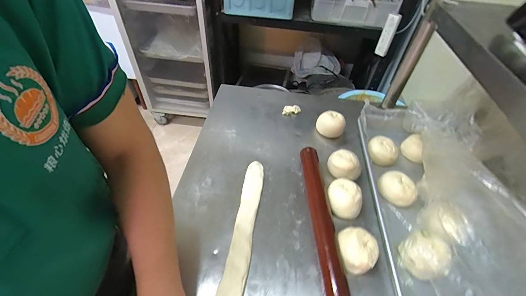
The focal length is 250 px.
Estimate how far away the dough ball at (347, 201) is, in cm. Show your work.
Opposite edges: (345, 178), (345, 219)
True size ≈ 8.5 cm
Apparent size = 219 - 178 = 41 px
Distance from the camera = focal length * true size / apparent size = 250 * 8.5 / 41 = 51.8 cm
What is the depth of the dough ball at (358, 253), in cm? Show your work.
Opposite edges: (356, 226), (356, 275)
True size ≈ 8.6 cm
Apparent size = 275 - 226 = 49 px
Distance from the camera = focal length * true size / apparent size = 250 * 8.6 / 49 = 43.9 cm
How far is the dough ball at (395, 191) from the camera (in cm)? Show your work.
Opposite edges: (377, 189), (417, 189)
True size ≈ 8.5 cm
Apparent size = 417 - 377 = 40 px
Distance from the camera = focal length * true size / apparent size = 250 * 8.5 / 40 = 53.1 cm
